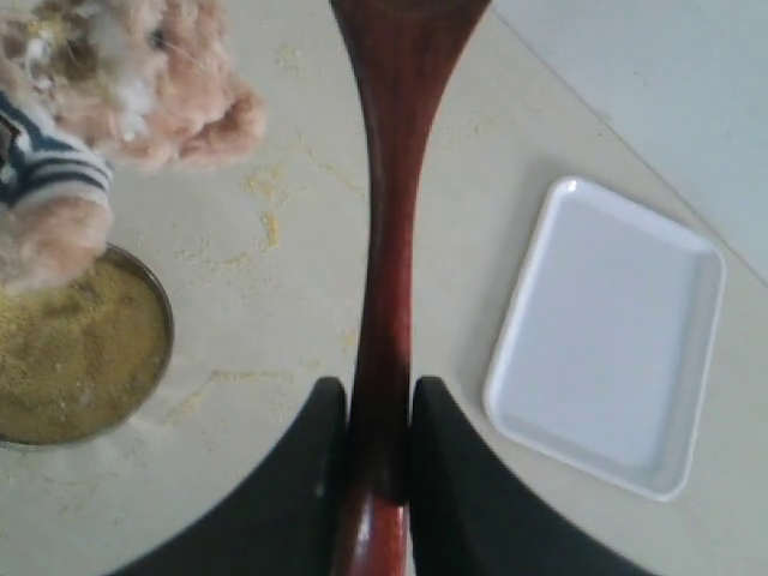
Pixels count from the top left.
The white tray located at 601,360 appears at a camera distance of 534 mm.
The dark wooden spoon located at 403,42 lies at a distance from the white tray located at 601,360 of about 485 mm.
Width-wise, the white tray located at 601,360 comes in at 195 mm.
